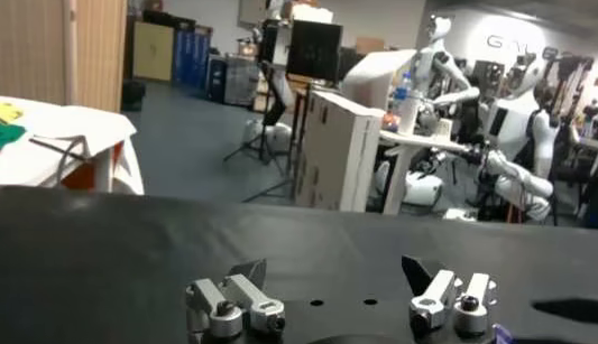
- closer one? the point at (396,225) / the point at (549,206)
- The point at (396,225).
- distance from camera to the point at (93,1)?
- 1.97 m.
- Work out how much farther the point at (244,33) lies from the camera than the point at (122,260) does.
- 7.01 m.
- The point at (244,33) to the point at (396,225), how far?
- 7.49 m.
